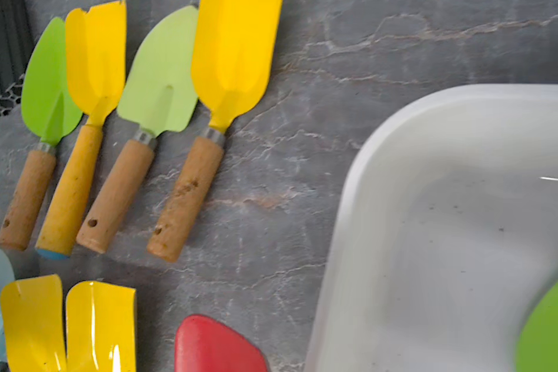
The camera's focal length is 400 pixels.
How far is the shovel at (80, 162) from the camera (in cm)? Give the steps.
Real size ≈ 20.0 cm
Endpoints: (68, 256), (101, 4)
Size in pixels = √((101 − 68)² + (256 − 4)²) = 254 px
Depth = focal length × real size ÷ size in pixels = 400 × 20.0 ÷ 254 = 31.5 cm
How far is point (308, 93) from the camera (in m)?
0.26
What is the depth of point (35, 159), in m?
0.34
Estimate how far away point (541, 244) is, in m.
0.19
